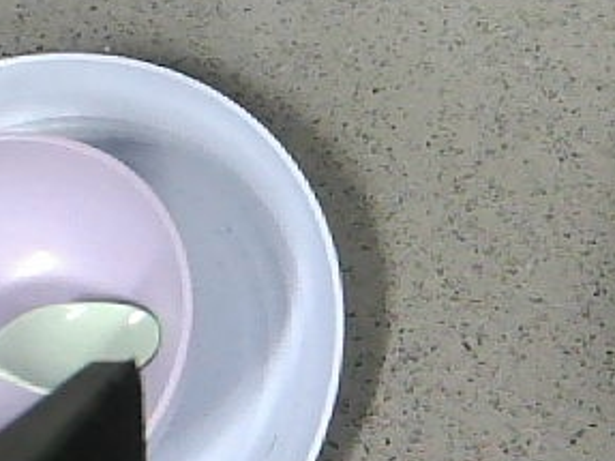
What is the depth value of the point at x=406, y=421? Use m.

0.370 metres

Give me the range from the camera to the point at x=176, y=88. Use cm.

40.6 centimetres

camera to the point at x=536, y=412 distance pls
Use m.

0.363 metres

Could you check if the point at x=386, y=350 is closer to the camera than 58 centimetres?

Yep

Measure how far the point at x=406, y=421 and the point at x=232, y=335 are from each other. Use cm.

6.9 centimetres

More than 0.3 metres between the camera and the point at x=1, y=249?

Yep

